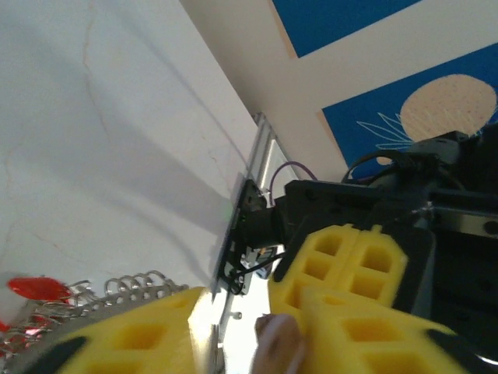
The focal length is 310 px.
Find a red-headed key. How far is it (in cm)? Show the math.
Pixel: (35, 287)
Endpoints: (38, 276), (38, 300)
Span in pixels = 300 − 276 = 24 px
Actual span ≈ 1.7 cm
Distance = focal length × actual span / span in pixels = 310 × 1.7 / 24 = 22.0 cm
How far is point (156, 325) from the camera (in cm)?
7.1
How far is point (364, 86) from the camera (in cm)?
62.3
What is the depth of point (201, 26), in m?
0.593
